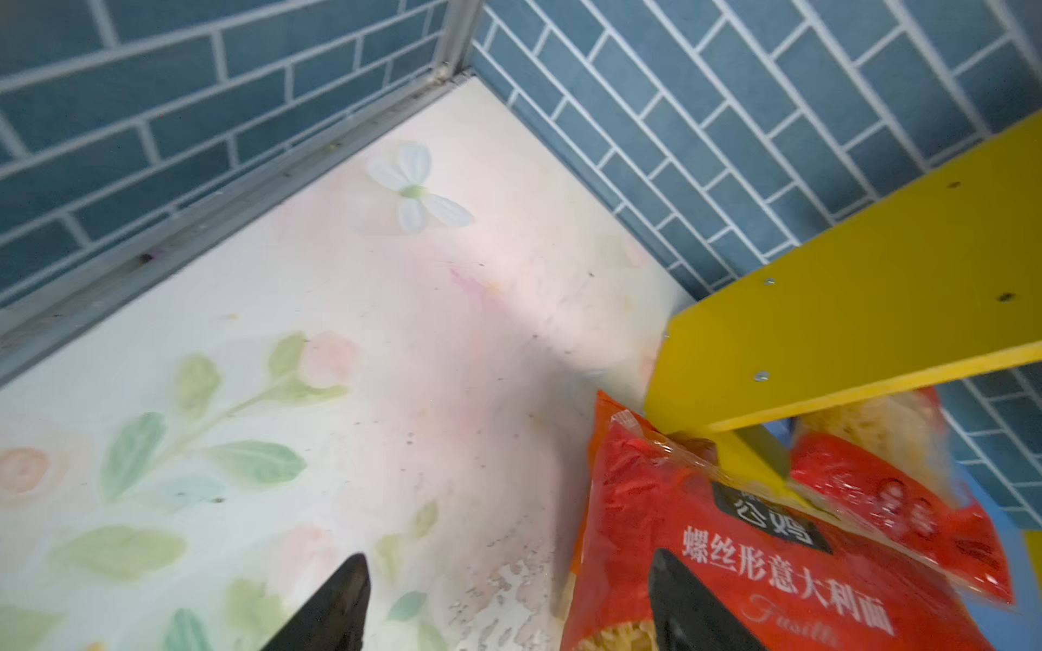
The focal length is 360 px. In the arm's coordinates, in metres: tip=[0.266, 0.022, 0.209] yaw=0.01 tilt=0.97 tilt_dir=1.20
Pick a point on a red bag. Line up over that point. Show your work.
Red bag: at (805, 584)
Spot straight below the gripper: (364, 543)
Error right in the image ≈ 0.126 m
Error up in the image ≈ -0.011 m
Image right, in the arm's axes = (cos(yaw), sin(yaw)) = (cos(0.01), sin(0.01)) = (1.000, 0.010)
Image up, in the arm's axes = (-sin(yaw), cos(yaw)) = (-0.010, 1.000)
Move = error right × image right + error up × image up = 0.126 × (1.000, 0.010) + (-0.011) × (-0.010, 1.000) = (0.126, -0.010) m
Goal = tip + move = (0.266, 0.022) + (0.126, -0.010) = (0.392, 0.012) m
Length of the move = √(0.126² + (-0.010)²) = 0.126 m
Lined up already (within 0.02 m)? 0.126 ≥ 0.02, so no
